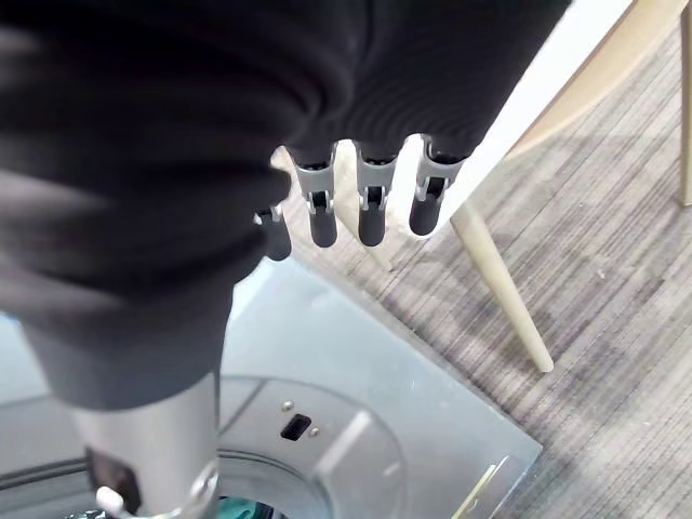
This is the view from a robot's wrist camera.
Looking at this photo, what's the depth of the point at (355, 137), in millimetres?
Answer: 83 mm
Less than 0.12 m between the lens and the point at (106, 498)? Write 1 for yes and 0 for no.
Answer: 1
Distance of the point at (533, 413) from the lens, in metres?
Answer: 0.450 m
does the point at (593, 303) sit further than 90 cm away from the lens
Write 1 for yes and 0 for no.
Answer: 0
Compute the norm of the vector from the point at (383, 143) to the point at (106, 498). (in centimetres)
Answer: 10.8 cm
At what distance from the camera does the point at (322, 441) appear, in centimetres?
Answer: 20.0 cm
